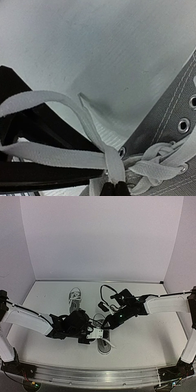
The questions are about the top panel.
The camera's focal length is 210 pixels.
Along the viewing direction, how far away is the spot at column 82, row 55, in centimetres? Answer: approx. 22.8 centimetres
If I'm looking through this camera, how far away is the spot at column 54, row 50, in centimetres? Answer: approx. 25.6 centimetres
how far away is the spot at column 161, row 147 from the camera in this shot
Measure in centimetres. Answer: approx. 11.4 centimetres
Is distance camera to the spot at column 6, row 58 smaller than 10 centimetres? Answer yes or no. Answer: no
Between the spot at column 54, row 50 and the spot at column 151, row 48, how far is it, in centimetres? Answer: approx. 12.8 centimetres
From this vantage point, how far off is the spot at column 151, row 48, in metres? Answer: approx. 0.179 metres
